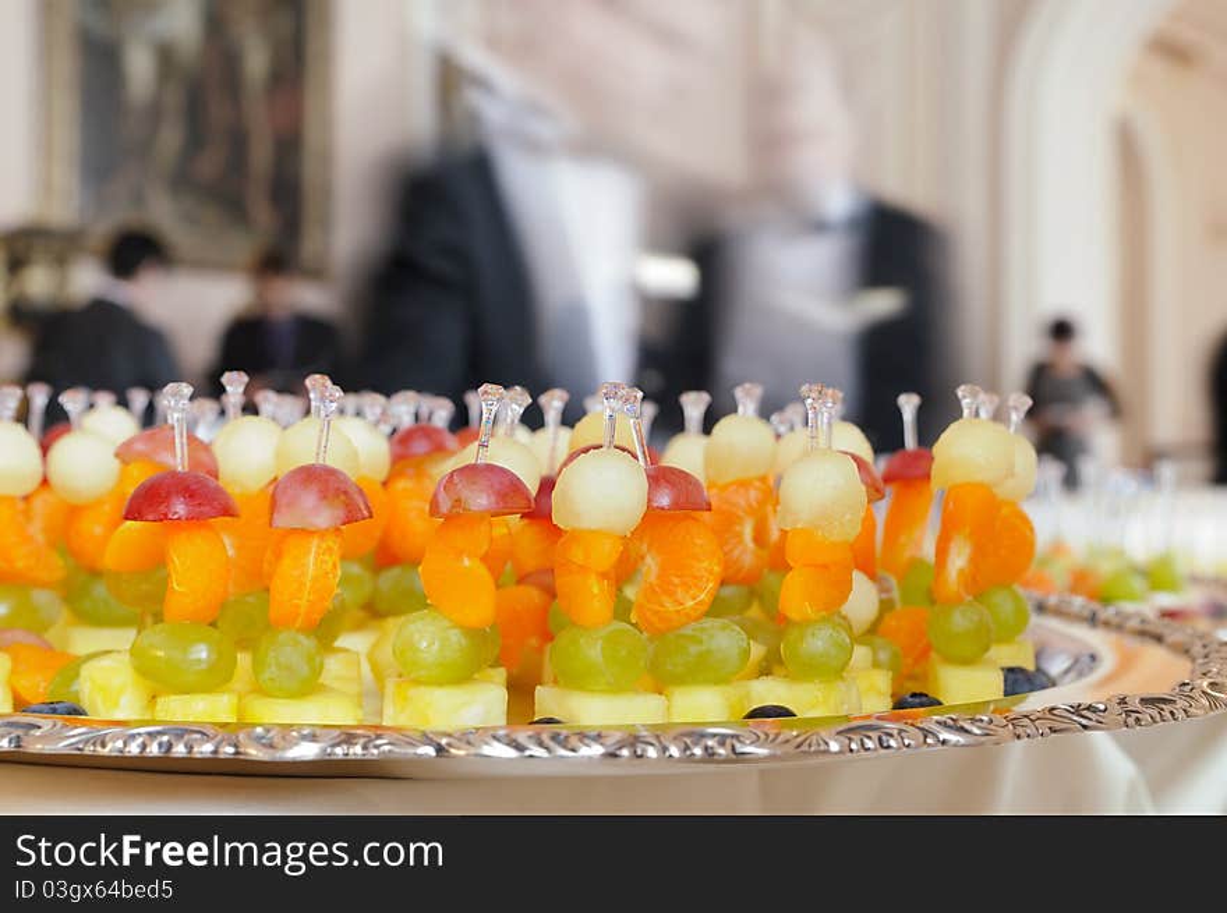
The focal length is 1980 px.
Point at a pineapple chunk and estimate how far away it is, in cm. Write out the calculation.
Pixel: (601, 707)
Edges: (536, 703), (668, 710)
Span in the image = √((668 − 536)² + (710 − 703)²) = 132 px
Real span ≈ 3.0 cm
Depth = focal length × real span / span in the image = 1980 × 3.0 / 132 = 45.0 cm
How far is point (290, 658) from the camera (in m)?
0.451
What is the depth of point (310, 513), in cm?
45.2
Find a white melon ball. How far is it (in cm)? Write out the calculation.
Pixel: (823, 496)
Edges: (792, 464), (858, 533)
Span in the image = √((858 − 792)² + (533 − 464)²) = 95 px
Real span ≈ 2.2 cm
Depth = focal length × real span / span in the image = 1980 × 2.2 / 95 = 45.9 cm
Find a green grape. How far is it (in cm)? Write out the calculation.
Pixel: (184, 657)
Edges: (131, 650), (233, 662)
Span in the image = √((233 − 131)² + (662 − 650)²) = 103 px
Real span ≈ 2.3 cm
Depth = focal length × real span / span in the image = 1980 × 2.3 / 103 = 44.2 cm
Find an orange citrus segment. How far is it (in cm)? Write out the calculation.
Pixel: (678, 574)
Edges: (657, 633), (696, 519)
Span in the image = √((696 − 657)² + (633 − 519)²) = 120 px
Real span ≈ 2.8 cm
Depth = focal length × real span / span in the image = 1980 × 2.8 / 120 = 46.2 cm
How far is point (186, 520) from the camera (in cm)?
45.7
